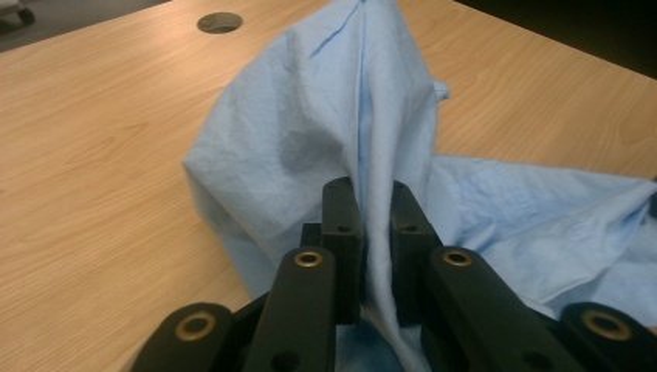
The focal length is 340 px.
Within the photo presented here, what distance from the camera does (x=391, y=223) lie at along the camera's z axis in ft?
0.284

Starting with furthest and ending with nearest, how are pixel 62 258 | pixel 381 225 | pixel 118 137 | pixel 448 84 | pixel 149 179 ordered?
pixel 448 84, pixel 118 137, pixel 149 179, pixel 62 258, pixel 381 225

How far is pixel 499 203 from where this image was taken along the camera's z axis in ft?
0.683

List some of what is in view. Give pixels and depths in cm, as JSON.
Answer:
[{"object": "cloth", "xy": [341, 148], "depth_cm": 10.6}]

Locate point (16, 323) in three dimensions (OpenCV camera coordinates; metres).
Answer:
(-0.162, 0.071, 0.173)

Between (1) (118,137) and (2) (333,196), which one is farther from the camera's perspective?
(1) (118,137)

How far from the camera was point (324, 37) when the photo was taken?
0.128m

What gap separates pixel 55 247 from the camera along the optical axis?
19.9 cm

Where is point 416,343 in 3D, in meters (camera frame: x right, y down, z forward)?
(0.021, 0.038, 0.081)

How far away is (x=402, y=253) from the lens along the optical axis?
0.261 ft

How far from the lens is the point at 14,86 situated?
29.3 centimetres

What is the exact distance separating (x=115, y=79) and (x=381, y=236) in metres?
0.318

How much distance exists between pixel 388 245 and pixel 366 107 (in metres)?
0.047

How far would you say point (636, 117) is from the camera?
28.9 cm

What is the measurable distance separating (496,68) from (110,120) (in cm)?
35.1

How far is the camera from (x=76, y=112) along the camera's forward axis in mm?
274

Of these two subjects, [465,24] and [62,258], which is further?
[465,24]

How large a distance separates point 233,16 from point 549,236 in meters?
0.375
